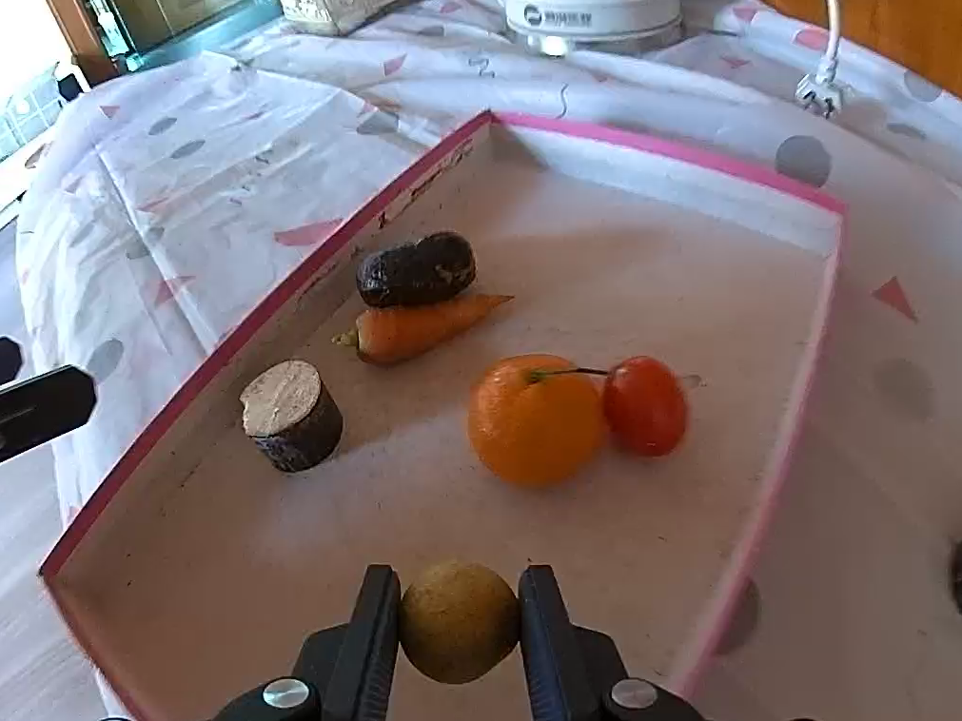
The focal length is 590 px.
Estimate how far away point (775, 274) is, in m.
0.21
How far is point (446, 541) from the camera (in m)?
0.18
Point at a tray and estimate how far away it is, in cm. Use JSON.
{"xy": [192, 575], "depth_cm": 18.8}
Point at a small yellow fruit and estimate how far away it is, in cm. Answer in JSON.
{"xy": [461, 627], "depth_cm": 10.5}
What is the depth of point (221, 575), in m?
0.19
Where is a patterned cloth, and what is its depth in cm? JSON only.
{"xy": [948, 425], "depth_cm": 17.1}
